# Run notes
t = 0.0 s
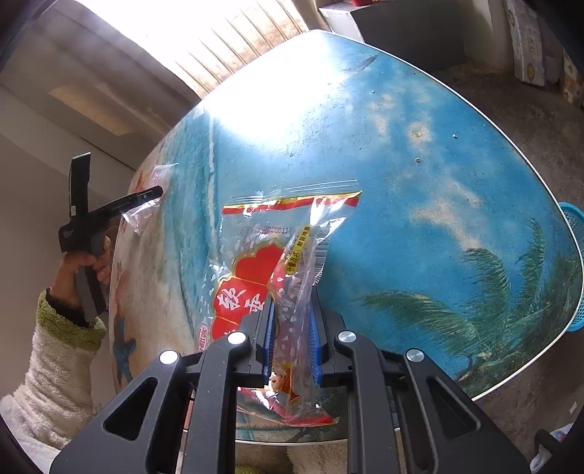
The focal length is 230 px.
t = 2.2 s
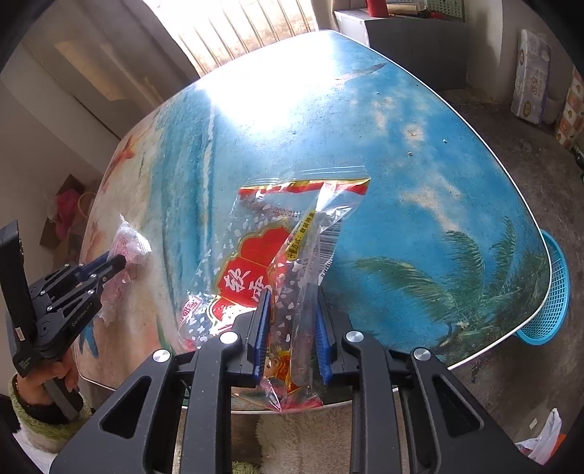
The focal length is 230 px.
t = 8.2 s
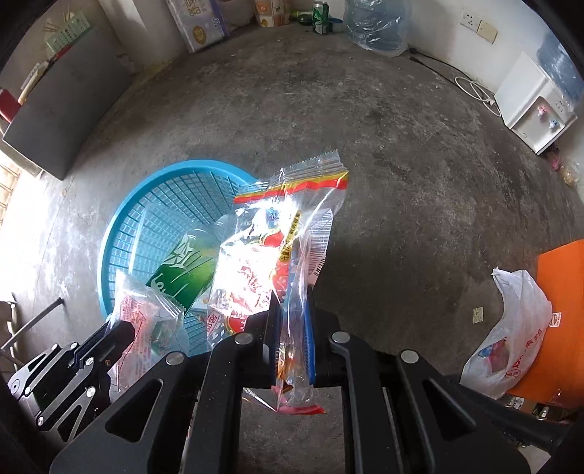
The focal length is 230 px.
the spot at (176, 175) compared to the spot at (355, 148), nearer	the spot at (176, 175)
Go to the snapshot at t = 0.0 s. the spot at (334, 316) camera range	3.7 inches
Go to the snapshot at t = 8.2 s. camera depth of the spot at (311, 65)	22.5 inches
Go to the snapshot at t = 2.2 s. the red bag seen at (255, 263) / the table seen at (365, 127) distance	5.8 inches
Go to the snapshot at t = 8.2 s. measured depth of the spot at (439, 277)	15.3 inches
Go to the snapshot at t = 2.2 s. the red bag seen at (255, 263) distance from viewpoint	4.9 inches
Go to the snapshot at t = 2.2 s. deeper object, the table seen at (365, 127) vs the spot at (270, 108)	the spot at (270, 108)
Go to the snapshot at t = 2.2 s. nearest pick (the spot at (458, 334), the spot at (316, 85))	the spot at (458, 334)
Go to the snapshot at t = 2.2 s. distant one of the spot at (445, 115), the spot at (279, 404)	the spot at (445, 115)
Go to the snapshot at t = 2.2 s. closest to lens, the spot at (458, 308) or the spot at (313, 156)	the spot at (458, 308)
